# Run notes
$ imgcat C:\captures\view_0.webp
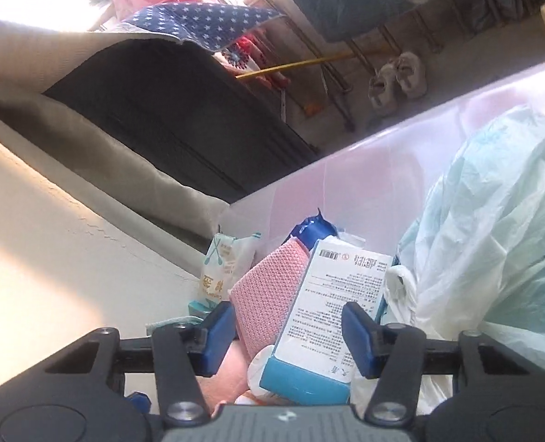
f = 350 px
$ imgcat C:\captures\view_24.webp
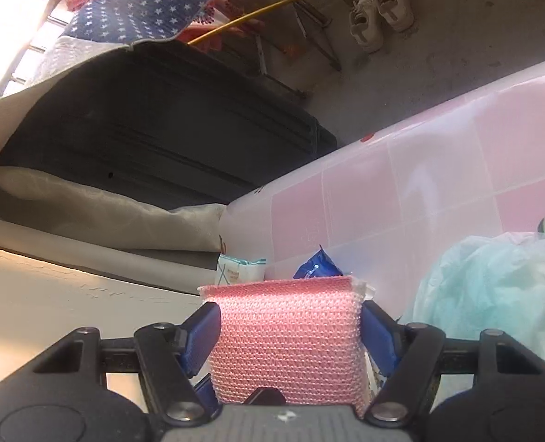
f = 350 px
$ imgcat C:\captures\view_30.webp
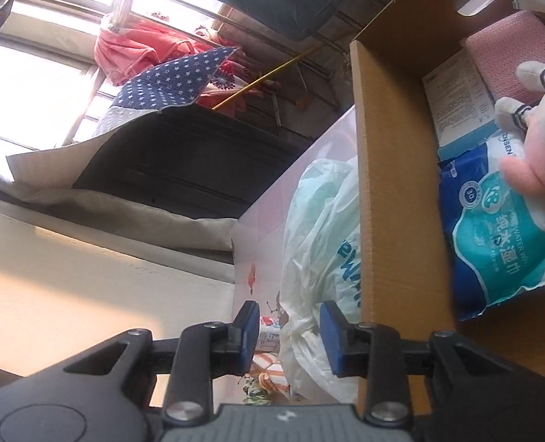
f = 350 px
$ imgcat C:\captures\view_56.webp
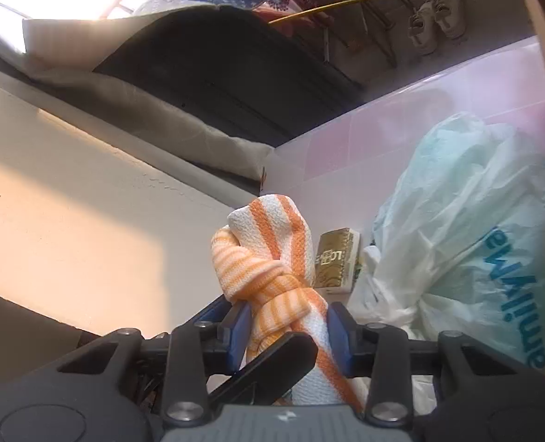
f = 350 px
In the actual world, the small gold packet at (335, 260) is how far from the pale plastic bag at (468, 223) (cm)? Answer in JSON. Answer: {"value_cm": 23.1}
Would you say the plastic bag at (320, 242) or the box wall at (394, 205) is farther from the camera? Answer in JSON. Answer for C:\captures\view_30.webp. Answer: {"value": "plastic bag"}
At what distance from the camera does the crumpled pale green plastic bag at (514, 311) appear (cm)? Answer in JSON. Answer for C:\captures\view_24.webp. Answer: {"value_cm": 14.6}
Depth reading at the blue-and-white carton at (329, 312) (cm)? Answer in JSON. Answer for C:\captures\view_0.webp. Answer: {"value_cm": 25.4}
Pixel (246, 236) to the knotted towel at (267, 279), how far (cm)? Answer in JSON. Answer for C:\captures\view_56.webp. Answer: {"value_cm": 2.8}
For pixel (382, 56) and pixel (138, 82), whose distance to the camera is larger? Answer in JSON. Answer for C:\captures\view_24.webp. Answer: {"value": "pixel (382, 56)"}
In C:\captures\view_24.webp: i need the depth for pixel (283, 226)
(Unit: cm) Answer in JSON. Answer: {"value_cm": 48.5}
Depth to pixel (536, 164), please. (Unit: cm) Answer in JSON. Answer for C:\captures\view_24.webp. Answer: {"value_cm": 24.0}
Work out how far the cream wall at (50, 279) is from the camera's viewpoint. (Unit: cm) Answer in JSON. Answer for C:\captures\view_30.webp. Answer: {"value_cm": 55.9}
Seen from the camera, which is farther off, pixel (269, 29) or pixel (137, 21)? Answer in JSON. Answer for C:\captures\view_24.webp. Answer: {"value": "pixel (269, 29)"}
